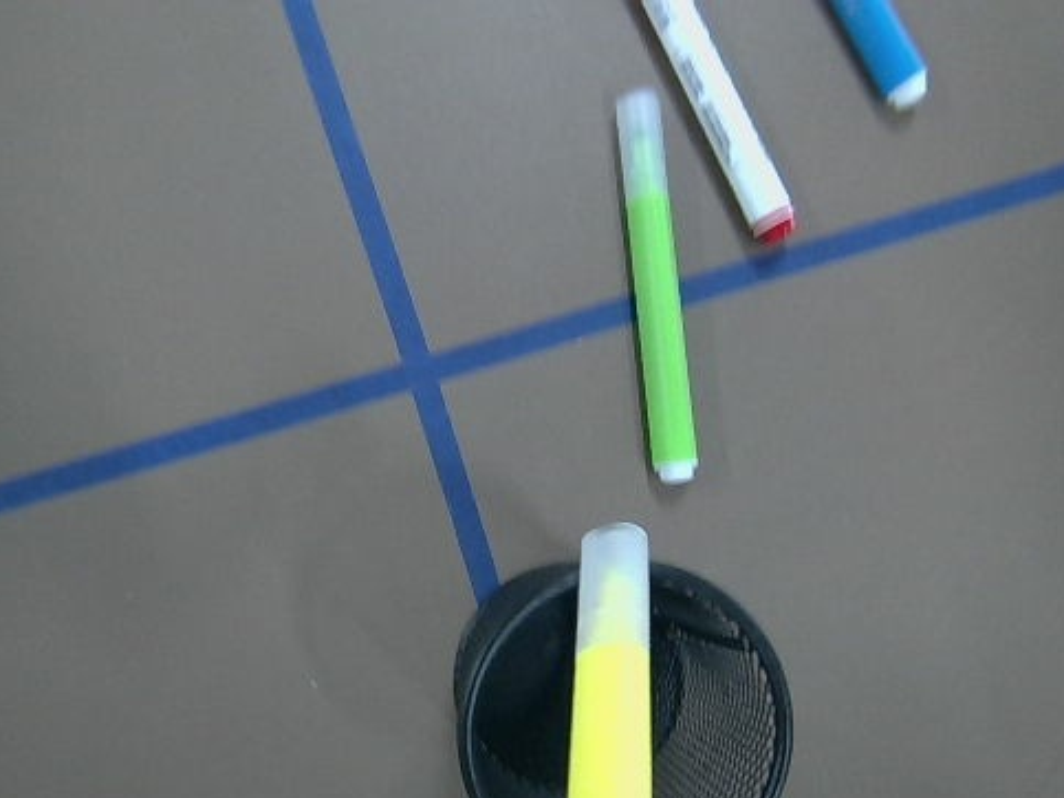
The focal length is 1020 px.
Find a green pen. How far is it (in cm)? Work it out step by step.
Location: (639, 120)
Edge pixels: (637, 91), (676, 484)
Apparent size = sqrt((676 - 637)^2 + (484 - 91)^2) = 395 px
Actual size ≈ 13.8 cm
Distance from the camera = focal length * actual size / apparent size = 1020 * 13.8 / 395 = 35.6 cm
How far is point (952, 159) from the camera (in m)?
0.377
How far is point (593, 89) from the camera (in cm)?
36.2
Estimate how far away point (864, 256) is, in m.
0.374
